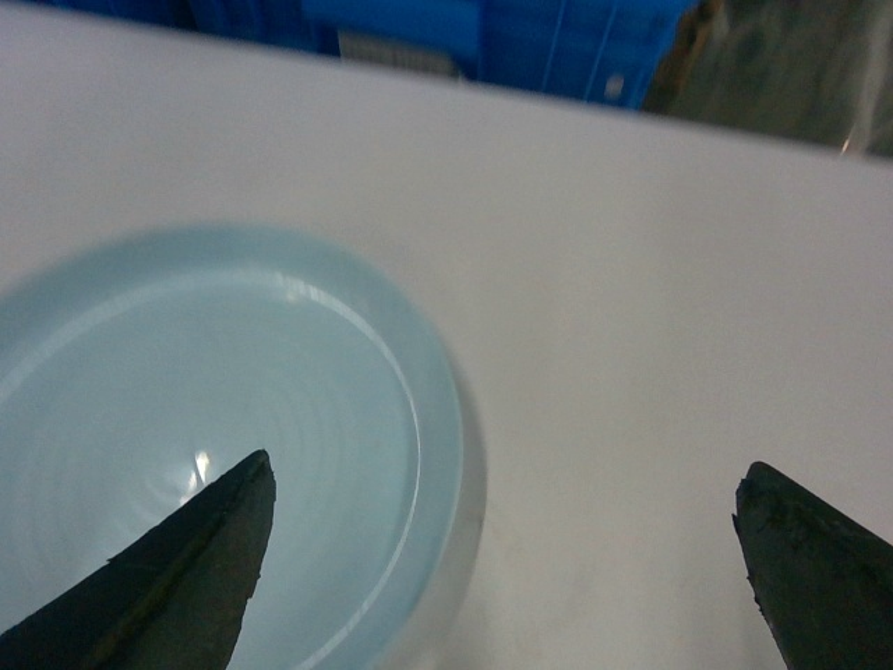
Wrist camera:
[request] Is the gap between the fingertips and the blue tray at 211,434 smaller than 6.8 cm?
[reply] no
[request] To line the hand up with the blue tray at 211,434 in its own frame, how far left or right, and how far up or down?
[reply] left by 9.5 cm, down by 5.5 cm
